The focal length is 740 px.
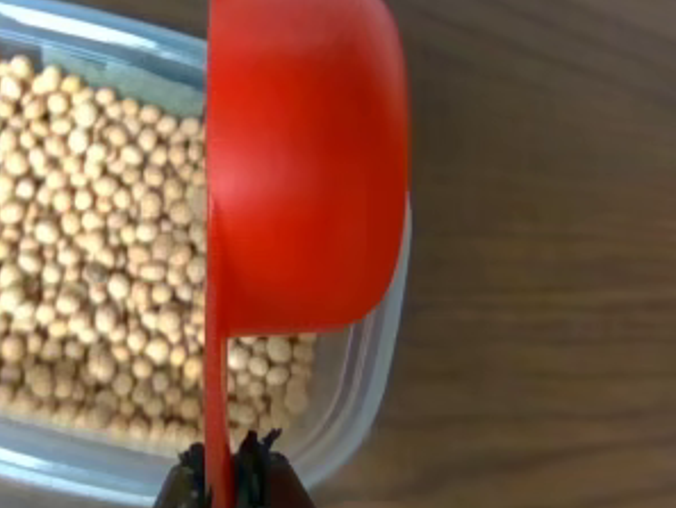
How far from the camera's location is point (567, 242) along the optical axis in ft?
1.008

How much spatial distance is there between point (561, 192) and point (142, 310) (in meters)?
0.180

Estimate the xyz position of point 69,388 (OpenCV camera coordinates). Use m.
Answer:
(-0.074, 0.037, 0.195)

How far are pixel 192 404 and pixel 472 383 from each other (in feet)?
0.372

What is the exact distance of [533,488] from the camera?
281 mm

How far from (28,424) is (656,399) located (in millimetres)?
233

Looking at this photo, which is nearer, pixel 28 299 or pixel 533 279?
pixel 28 299

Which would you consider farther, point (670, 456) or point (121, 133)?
point (670, 456)

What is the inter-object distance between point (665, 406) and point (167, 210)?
208 millimetres

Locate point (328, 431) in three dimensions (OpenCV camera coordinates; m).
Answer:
(-0.003, 0.045, 0.191)

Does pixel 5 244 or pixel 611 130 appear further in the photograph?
pixel 611 130

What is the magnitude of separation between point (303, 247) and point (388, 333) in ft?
0.332

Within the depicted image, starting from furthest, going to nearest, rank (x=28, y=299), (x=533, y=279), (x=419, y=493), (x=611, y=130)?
(x=611, y=130) → (x=533, y=279) → (x=419, y=493) → (x=28, y=299)

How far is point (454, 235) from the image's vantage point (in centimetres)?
29.3

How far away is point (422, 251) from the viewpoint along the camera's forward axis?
0.942 feet

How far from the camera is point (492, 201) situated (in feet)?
0.987

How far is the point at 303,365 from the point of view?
22.0cm

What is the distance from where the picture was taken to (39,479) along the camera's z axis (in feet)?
0.569

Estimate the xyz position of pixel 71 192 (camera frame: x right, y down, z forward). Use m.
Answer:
(-0.077, -0.018, 0.203)

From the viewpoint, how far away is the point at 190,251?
0.217m

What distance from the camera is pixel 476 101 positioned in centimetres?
30.8

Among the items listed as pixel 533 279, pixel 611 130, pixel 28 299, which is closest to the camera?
pixel 28 299

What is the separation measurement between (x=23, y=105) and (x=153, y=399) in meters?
0.092
